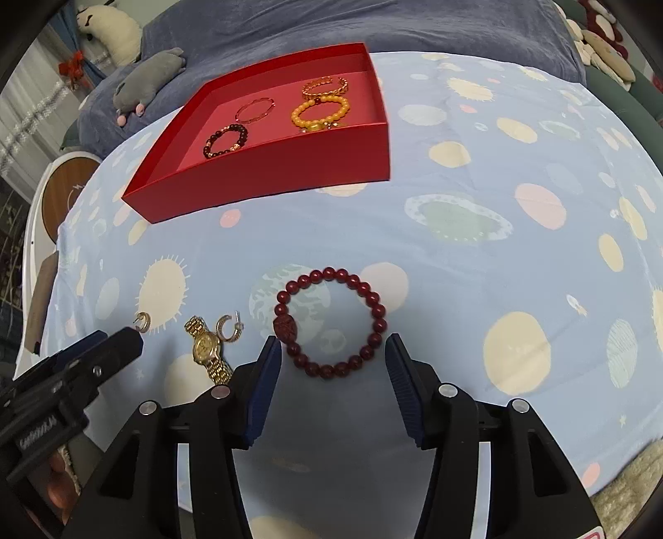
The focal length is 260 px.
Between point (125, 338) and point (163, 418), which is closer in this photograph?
point (163, 418)

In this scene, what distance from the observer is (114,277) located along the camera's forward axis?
0.653 ft

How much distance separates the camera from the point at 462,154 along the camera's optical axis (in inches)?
6.70

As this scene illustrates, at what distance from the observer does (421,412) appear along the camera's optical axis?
2.76 inches

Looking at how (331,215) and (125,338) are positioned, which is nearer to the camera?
(125,338)

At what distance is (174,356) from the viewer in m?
0.149

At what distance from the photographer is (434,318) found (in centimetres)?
12.7

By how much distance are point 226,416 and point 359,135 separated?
0.503 feet

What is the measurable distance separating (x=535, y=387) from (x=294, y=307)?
5.77 inches

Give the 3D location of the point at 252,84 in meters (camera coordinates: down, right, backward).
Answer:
(-0.280, -0.115, -0.278)

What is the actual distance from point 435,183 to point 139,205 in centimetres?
25.5

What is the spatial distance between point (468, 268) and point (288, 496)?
163mm

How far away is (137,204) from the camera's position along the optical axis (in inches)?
7.16

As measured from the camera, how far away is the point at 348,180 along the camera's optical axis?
0.563ft

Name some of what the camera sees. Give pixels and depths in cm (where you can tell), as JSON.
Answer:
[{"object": "shallow red cardboard tray", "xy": [265, 166], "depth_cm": 15.9}, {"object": "link band", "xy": [207, 350]}, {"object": "gold hoop earring", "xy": [227, 328]}]

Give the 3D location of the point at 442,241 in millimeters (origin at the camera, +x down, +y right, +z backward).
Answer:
(-23, 66, -144)

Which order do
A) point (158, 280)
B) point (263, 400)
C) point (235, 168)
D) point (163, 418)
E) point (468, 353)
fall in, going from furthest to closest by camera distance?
point (158, 280) → point (235, 168) → point (468, 353) → point (263, 400) → point (163, 418)

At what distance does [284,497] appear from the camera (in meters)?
0.100
